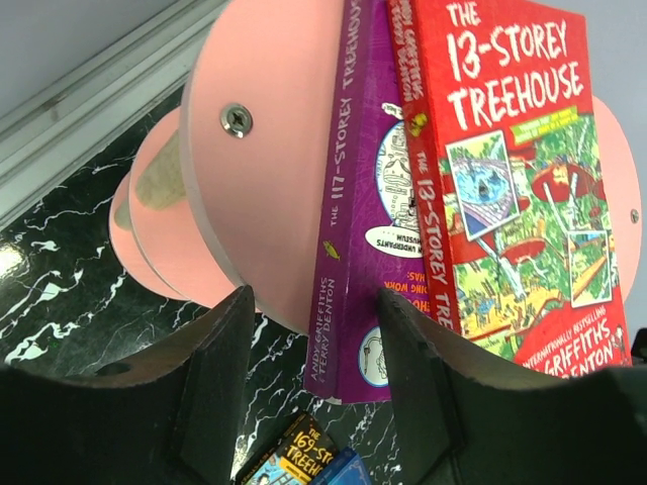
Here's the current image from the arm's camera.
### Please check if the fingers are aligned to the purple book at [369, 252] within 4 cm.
yes

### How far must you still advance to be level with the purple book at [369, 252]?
1.3 cm

